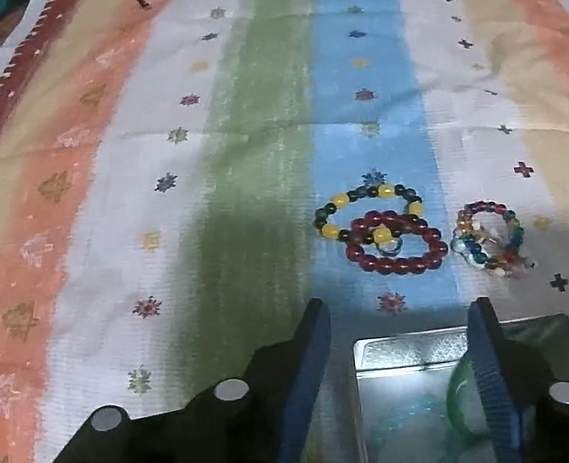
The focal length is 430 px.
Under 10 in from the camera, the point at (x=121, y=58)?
no
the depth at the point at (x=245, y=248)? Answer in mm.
approx. 338 mm
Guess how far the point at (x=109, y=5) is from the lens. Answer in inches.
approx. 22.7 in
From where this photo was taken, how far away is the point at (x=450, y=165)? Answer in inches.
approx. 14.5 in
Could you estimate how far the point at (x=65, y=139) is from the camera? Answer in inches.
approx. 16.7 in
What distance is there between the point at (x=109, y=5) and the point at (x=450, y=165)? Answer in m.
approx. 0.570 m
